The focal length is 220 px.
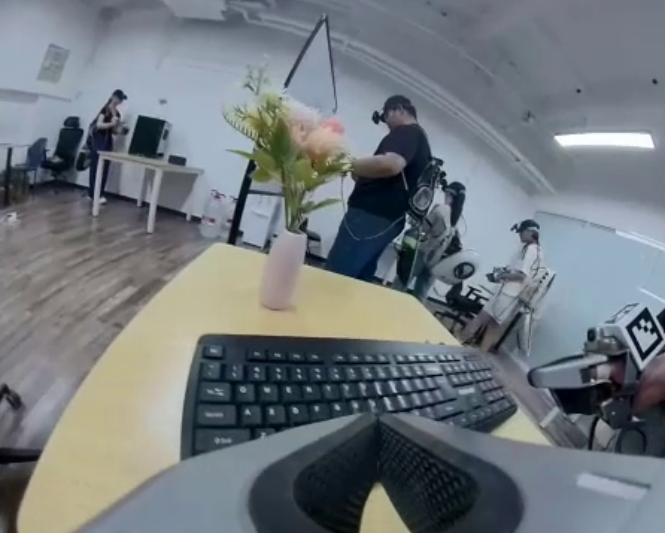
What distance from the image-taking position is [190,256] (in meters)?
2.28

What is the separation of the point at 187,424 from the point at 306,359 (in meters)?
0.13

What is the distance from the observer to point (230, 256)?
538 millimetres

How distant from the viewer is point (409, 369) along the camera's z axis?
26.2cm

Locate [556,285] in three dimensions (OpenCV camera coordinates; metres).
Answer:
(3.346, 0.155, 2.386)

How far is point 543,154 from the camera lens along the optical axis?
2.55m

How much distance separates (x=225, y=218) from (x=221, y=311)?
10.372 ft

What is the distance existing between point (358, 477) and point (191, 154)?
4053 millimetres

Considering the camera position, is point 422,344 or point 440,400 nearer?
point 440,400

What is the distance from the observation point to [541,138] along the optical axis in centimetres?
228.7

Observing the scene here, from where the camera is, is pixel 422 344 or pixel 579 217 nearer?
pixel 422 344

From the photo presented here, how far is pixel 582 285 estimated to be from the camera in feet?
6.50

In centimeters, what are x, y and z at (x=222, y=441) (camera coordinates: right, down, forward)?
(-8.8, 12.4, 13.4)

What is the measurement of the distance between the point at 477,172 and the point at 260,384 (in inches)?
161.82

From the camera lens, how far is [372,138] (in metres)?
3.02

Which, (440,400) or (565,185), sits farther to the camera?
(565,185)

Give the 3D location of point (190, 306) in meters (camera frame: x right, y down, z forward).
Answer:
(-0.214, 0.053, 0.317)

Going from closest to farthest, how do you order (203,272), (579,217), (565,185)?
(203,272), (579,217), (565,185)

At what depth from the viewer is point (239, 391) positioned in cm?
17.3

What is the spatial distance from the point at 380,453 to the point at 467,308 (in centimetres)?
324.0

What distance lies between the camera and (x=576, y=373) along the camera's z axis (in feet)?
0.51

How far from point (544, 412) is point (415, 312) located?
2.69 meters

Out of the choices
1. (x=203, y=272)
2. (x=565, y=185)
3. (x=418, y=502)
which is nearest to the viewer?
(x=418, y=502)
